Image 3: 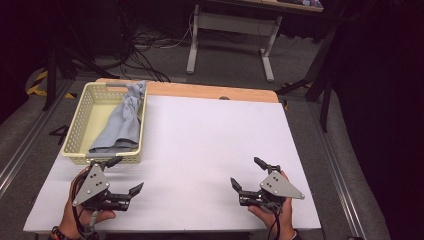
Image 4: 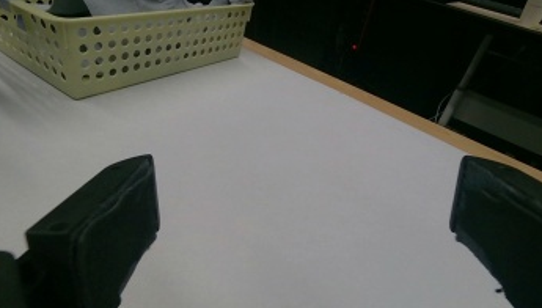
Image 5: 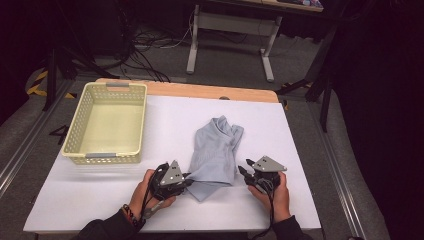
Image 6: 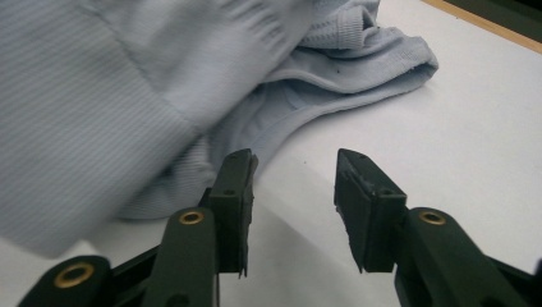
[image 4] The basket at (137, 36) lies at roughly 36.7 cm from the camera.
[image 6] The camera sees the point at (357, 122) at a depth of 17.3 cm.
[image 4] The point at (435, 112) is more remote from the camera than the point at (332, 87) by 118.6 cm.
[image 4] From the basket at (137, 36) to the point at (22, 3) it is 10.2 cm.
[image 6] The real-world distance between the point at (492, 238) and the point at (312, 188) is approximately 9.5 cm.
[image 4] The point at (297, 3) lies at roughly 170.3 cm from the camera.
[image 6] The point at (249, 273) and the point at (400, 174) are 9.8 cm apart.
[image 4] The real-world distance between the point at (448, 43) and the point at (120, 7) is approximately 166.2 cm.
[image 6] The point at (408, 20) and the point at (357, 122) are 17.1 cm apart.
